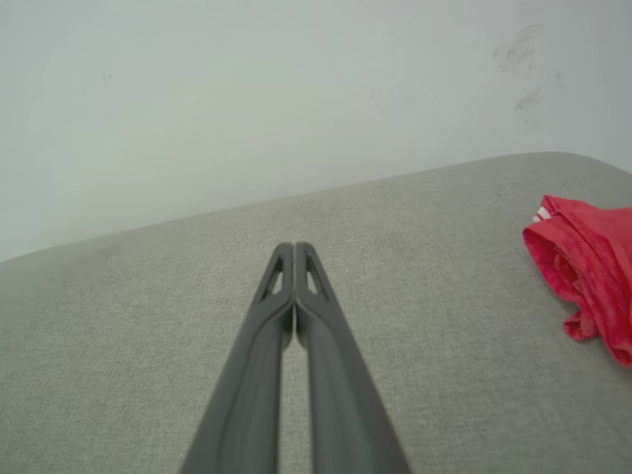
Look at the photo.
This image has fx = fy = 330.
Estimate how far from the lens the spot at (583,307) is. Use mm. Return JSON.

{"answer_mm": 211}

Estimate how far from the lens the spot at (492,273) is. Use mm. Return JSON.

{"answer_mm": 270}

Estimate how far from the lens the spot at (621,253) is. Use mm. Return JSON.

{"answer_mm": 201}

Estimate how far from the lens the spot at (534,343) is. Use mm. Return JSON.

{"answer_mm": 216}

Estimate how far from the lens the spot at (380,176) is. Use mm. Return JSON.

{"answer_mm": 674}

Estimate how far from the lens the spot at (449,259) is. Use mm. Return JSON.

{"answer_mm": 293}

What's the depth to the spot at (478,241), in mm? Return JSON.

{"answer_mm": 307}

